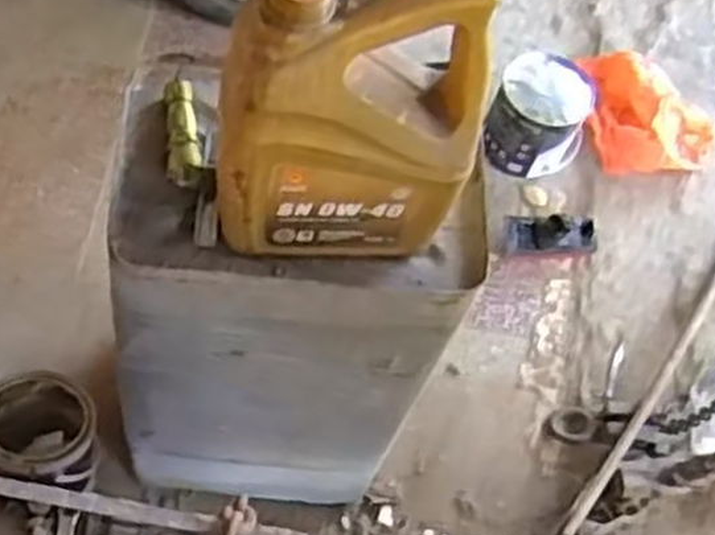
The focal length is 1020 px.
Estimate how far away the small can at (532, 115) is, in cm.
175.0
